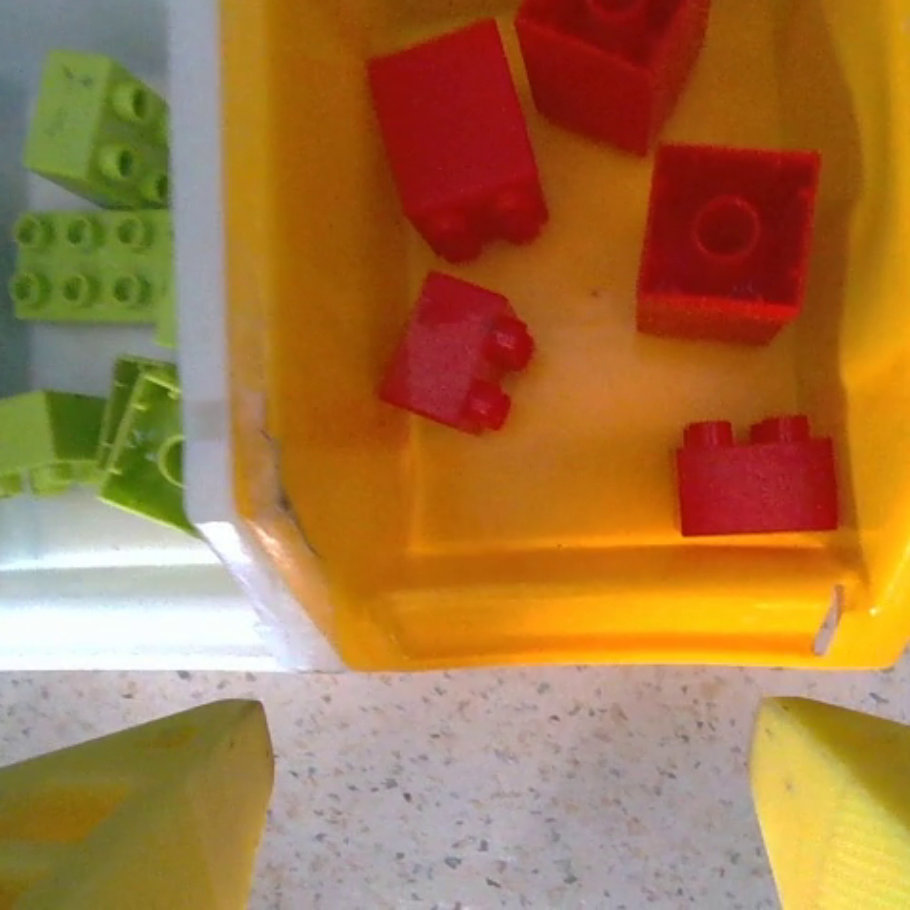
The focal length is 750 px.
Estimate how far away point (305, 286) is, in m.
0.139
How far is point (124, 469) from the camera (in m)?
0.168
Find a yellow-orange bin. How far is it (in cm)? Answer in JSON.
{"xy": [564, 505], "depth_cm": 19.3}
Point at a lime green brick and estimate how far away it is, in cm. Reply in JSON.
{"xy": [90, 267], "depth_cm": 21.1}
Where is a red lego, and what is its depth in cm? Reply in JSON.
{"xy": [450, 115], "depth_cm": 16.7}
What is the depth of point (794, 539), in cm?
16.3
